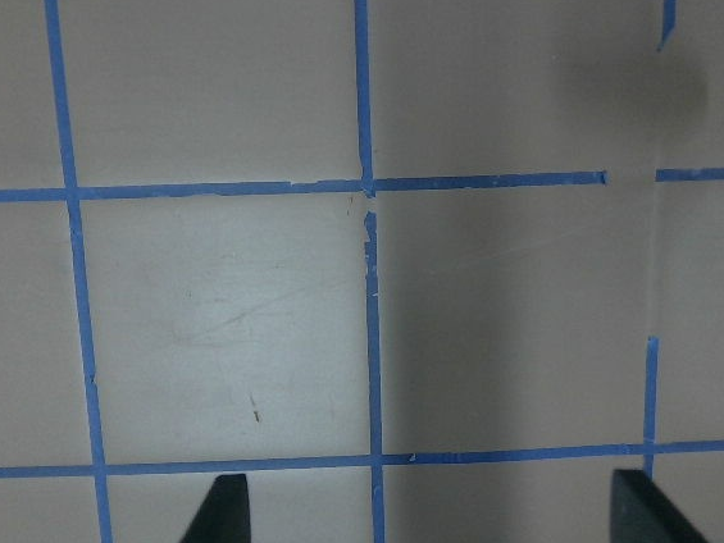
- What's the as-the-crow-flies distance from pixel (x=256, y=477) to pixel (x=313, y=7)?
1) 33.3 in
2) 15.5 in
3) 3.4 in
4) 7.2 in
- 2) 15.5 in
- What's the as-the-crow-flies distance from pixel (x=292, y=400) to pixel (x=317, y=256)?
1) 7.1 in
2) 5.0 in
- 2) 5.0 in
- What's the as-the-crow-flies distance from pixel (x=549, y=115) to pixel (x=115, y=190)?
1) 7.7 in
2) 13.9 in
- 2) 13.9 in
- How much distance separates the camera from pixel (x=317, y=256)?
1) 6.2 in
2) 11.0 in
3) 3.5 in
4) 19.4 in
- 4) 19.4 in
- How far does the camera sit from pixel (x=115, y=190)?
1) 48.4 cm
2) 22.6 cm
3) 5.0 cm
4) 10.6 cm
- 1) 48.4 cm
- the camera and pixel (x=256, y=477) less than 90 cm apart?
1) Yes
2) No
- 1) Yes
